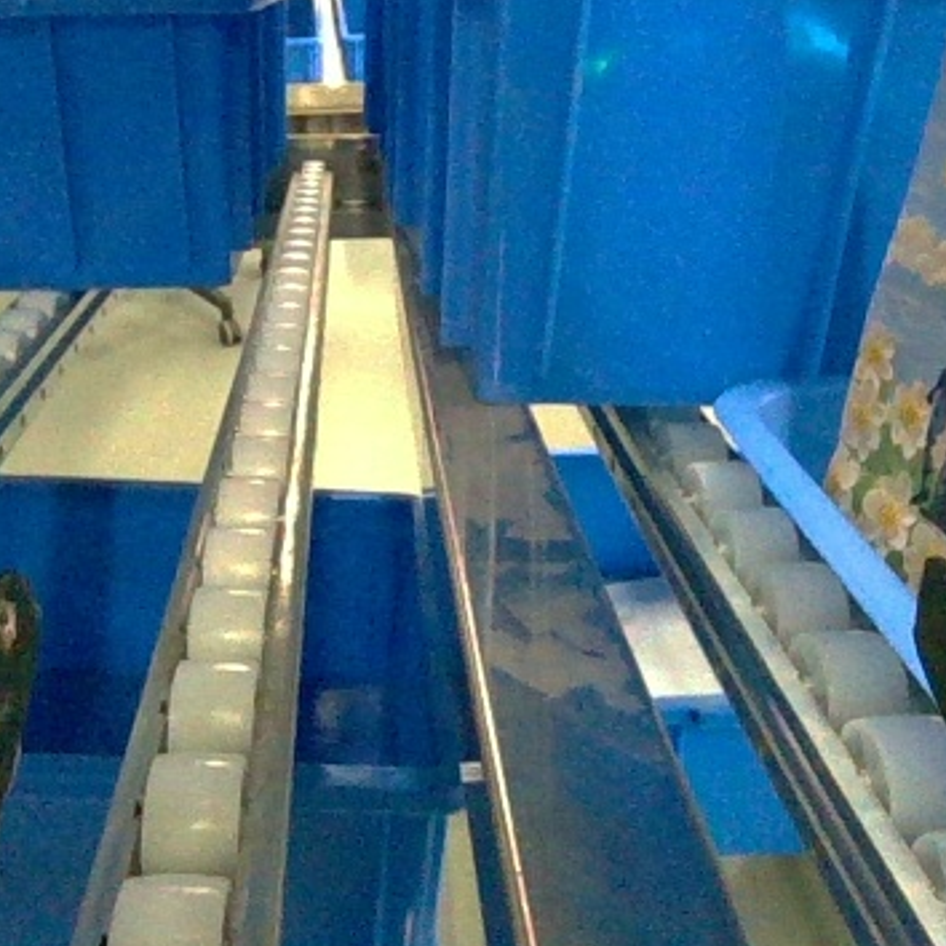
Looking at the gripper, is the conveyor near (241, 581) off to its left or its right?
left
Suppose you drive the end effector forward by 20 inches. Would you still come up short of the conveyor near (241, 581)? True or false?
false
